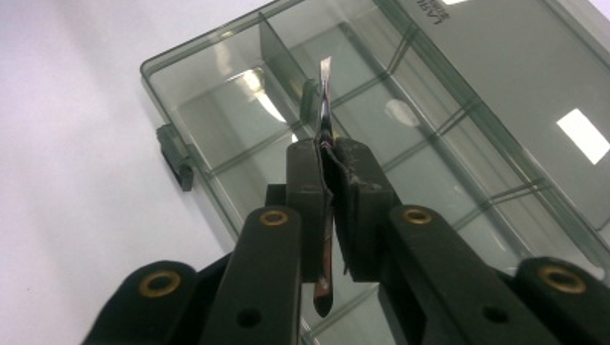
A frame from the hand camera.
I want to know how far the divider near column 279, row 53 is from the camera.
0.171 meters or so.
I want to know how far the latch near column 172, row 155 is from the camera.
0.148 meters or so.
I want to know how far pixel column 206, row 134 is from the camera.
0.187 meters or so.
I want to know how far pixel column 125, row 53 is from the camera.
0.199 meters or so.
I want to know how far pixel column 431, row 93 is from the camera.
0.192 meters or so.
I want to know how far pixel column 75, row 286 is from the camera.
0.160 meters or so.
